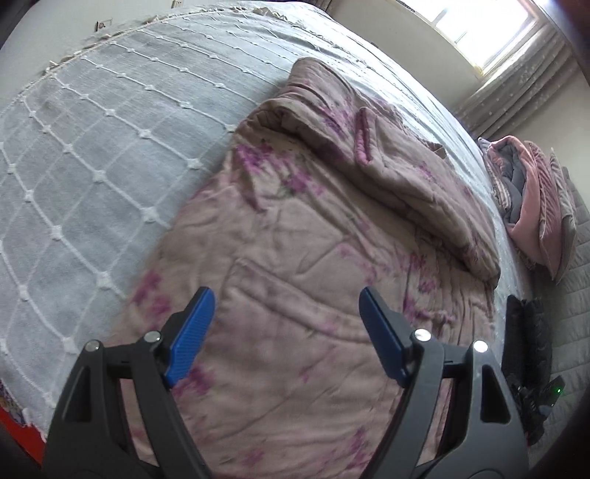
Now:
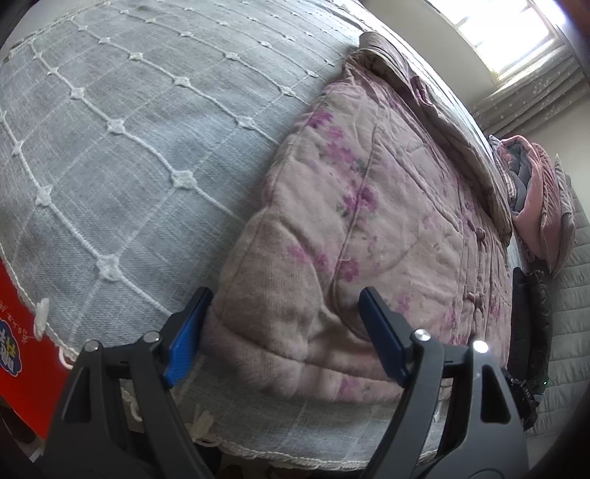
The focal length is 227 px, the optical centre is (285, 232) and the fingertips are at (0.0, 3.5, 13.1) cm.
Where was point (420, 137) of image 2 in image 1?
[338, 229]
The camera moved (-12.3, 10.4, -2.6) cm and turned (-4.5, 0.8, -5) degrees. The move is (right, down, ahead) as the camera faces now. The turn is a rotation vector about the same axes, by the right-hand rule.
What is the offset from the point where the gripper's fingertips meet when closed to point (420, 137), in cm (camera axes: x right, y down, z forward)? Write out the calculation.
Match in image 1: (338, 229)
Lens distortion: too large to triangulate
Estimated depth ≈ 23.7 cm
Right of the camera ≈ 17.5 cm
Down from the camera ≈ -12.2 cm
From the fingertips = (right, down, depth) - fingertips = (17.5, -12.2, 23.7) - (0.0, 3.5, 13.1) = (17.5, -15.7, 10.6) cm
Between the fingers? no
